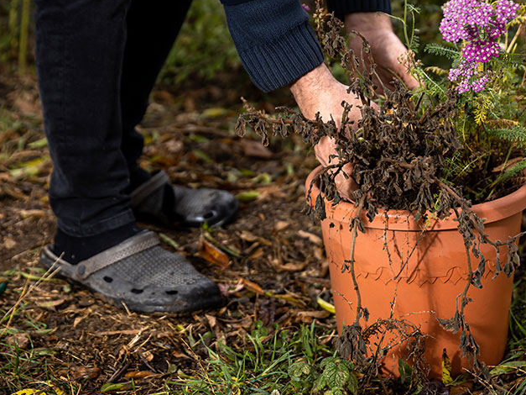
Check which of the gray clog shoe at (x=141, y=277) and the ribbed cuff at (x=274, y=39) is farther from the camera. gray clog shoe
Tell me the distance from the viewpoint to the terracotta pot. In feet, please. Number only. 4.1
depth from camera for the dried brown foliage
In feet, please. Number only. 3.9
